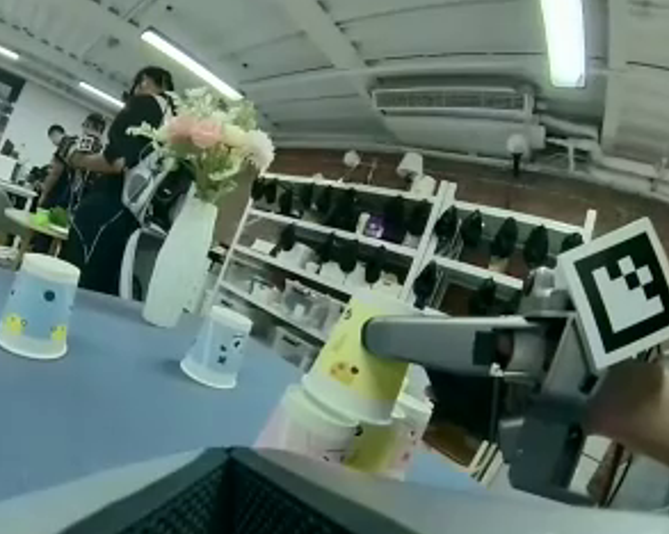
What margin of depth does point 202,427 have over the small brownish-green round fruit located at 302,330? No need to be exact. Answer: Small brownish-green round fruit not found.
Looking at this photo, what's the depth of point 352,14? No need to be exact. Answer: Roughly 238 cm.
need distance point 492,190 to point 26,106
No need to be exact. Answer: Roughly 597 cm.
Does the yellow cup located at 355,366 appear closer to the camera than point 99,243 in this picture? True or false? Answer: True.
